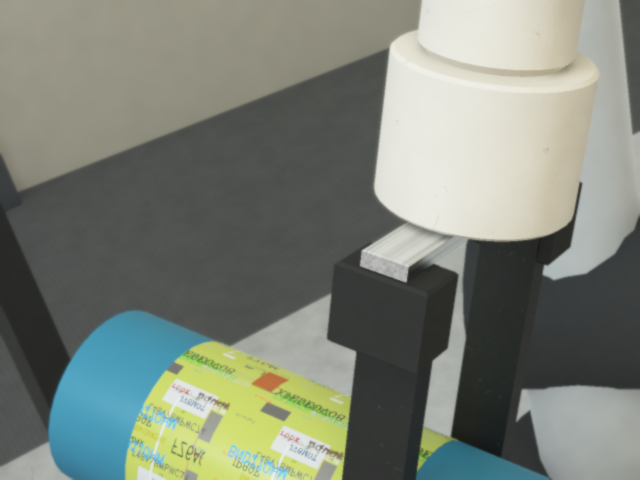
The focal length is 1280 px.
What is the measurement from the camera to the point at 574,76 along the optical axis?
38.1 centimetres

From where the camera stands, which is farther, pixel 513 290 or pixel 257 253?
pixel 257 253

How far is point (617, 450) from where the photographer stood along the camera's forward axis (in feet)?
2.632

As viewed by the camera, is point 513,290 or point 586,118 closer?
point 586,118

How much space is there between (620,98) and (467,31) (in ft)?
1.206

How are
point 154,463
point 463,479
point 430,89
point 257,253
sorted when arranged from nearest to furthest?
point 430,89, point 463,479, point 154,463, point 257,253

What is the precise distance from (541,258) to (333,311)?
0.102m

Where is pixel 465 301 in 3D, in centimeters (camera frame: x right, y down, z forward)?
(8.7, 3.7, 76.1)

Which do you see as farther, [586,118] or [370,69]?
[370,69]

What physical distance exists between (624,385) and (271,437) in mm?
359

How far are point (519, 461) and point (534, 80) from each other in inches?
21.14

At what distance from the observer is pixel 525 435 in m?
0.887

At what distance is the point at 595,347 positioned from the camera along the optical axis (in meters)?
0.740

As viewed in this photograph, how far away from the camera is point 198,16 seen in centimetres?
349.4

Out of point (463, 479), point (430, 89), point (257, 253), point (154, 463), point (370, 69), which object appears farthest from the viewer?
point (370, 69)

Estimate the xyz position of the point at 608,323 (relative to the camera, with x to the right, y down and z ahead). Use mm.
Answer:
(165, 48, 731)

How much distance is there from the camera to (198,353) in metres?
0.504

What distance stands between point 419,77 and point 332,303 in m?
0.072

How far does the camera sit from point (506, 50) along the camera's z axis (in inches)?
14.50

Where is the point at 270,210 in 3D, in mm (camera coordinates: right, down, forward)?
(-121, -72, 3119)

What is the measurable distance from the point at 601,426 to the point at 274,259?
215.7cm

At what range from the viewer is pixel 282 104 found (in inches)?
141.50

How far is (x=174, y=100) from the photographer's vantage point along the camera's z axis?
3579 mm
